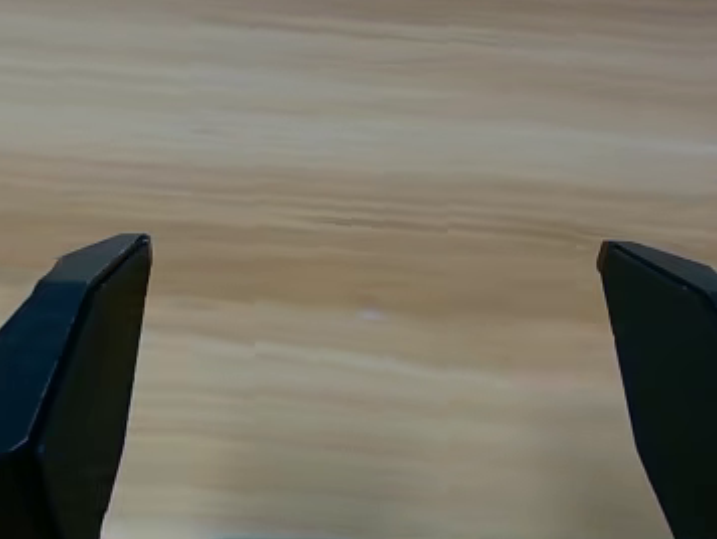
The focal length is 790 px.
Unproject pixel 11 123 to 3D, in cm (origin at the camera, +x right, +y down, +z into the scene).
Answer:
(-13.7, -5.7, 30.1)

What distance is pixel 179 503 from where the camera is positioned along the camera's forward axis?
0.661 ft

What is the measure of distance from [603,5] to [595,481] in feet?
0.769

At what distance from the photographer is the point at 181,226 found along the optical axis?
26.7 cm

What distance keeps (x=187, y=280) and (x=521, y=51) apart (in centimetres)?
18.2

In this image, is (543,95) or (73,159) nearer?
(73,159)

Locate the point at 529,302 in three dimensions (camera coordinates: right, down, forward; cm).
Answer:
(5.3, 1.0, 25.2)

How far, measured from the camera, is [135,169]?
0.939ft

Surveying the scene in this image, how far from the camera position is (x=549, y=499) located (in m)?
0.208

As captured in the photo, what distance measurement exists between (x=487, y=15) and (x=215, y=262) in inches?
7.27

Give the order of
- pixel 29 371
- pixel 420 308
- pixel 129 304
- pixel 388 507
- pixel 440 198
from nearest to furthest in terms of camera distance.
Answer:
pixel 29 371 < pixel 129 304 < pixel 388 507 < pixel 420 308 < pixel 440 198

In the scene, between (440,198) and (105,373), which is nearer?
(105,373)

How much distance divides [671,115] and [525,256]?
0.326 feet

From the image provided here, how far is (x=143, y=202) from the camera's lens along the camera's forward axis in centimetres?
27.4

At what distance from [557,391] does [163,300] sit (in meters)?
0.120

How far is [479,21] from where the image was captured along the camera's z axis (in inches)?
14.03

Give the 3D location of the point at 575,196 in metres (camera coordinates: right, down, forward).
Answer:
(0.076, -0.026, 0.284)

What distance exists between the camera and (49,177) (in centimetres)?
28.2

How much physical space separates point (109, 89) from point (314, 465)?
188 mm

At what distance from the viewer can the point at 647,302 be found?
0.381ft

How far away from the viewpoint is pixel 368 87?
322mm

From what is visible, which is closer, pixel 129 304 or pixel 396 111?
pixel 129 304

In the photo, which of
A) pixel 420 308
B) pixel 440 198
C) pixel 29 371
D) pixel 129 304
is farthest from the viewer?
pixel 440 198
